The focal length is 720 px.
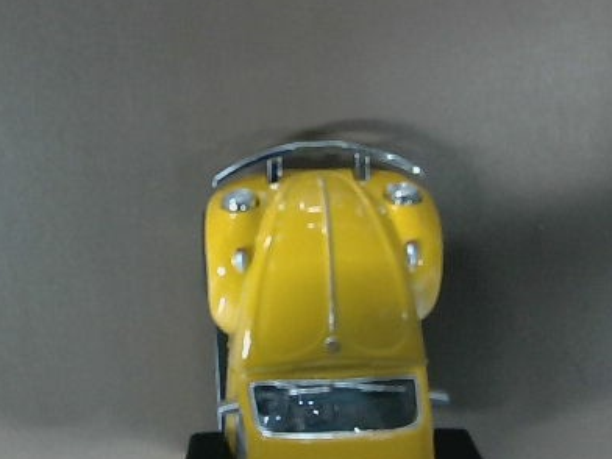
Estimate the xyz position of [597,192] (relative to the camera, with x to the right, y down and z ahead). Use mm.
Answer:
(67, -8, 170)

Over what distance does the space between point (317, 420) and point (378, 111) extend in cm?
7.0

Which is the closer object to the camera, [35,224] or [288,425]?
[288,425]

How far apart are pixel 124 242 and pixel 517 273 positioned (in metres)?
0.092

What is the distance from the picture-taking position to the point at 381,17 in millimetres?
158

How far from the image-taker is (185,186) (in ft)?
0.532

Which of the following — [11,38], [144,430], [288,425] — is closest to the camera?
[288,425]

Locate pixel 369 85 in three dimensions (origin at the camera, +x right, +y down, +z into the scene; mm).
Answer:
(14, -32, 161)

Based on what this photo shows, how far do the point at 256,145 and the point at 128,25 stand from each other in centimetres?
3.8

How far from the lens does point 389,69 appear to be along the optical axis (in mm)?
160

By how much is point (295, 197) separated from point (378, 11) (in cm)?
4.8

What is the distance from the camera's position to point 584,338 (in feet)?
0.582

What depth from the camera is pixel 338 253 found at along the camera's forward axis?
13.6cm

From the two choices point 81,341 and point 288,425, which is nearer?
point 288,425

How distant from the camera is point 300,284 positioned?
13.4cm

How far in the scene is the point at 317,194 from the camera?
14.1cm

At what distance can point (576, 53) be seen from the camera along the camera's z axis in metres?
0.163

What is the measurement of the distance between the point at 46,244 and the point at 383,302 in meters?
0.079

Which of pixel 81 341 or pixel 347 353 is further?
pixel 81 341

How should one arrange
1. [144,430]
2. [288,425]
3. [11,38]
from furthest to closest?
[144,430] → [11,38] → [288,425]

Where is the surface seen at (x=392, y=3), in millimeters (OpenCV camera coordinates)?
(19, -49, 158)

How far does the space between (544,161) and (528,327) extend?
0.040 m

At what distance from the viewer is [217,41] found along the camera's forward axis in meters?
0.156
